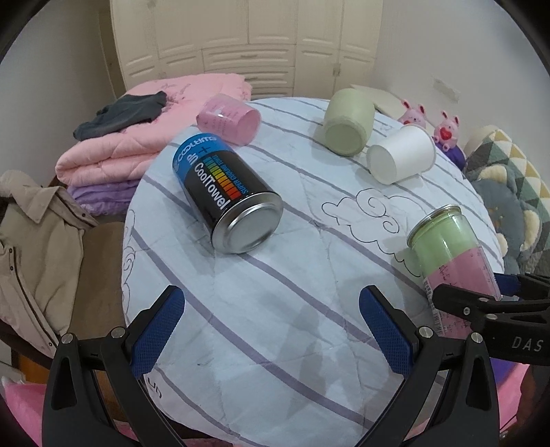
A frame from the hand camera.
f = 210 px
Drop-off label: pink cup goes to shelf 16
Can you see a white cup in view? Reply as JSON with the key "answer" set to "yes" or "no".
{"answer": "yes"}

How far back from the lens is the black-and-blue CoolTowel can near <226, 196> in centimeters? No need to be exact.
14 centimeters

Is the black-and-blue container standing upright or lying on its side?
Lying on its side

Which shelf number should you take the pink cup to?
Shelf 16

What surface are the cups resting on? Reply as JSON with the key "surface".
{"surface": "white table covering with grey stripes and cloud drawings"}

